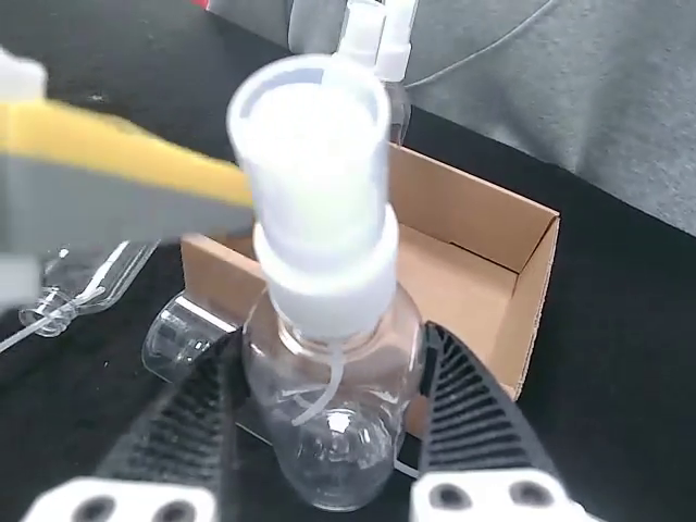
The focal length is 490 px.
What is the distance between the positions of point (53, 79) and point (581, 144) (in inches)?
17.30

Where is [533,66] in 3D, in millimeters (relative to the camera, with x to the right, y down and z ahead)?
(156, -154, 403)

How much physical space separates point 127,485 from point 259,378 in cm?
3.7

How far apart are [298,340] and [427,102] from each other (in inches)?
16.99

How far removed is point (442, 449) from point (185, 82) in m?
0.419

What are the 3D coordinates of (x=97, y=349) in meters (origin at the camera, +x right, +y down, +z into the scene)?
(-0.115, 0.044, 0.234)

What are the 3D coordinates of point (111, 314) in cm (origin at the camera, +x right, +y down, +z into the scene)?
(-11.5, 2.9, 24.8)

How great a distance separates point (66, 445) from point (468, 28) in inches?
15.86

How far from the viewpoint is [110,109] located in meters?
0.383

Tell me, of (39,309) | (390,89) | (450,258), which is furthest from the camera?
(450,258)

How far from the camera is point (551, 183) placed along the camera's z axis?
41.5 centimetres

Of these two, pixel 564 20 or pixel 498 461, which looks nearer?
pixel 498 461

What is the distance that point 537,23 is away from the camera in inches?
14.91

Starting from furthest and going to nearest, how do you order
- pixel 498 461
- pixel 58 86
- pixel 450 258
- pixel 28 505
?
pixel 58 86
pixel 450 258
pixel 28 505
pixel 498 461

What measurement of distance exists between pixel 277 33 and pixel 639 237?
0.401m

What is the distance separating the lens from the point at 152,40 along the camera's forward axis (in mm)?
476

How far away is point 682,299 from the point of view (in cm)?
33.3

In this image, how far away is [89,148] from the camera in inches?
2.77

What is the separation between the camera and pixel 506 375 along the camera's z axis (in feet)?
0.728

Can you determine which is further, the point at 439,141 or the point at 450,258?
the point at 439,141

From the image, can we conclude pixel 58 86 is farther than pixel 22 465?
Yes

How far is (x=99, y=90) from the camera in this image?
39.8 centimetres

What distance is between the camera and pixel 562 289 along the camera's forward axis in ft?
1.050
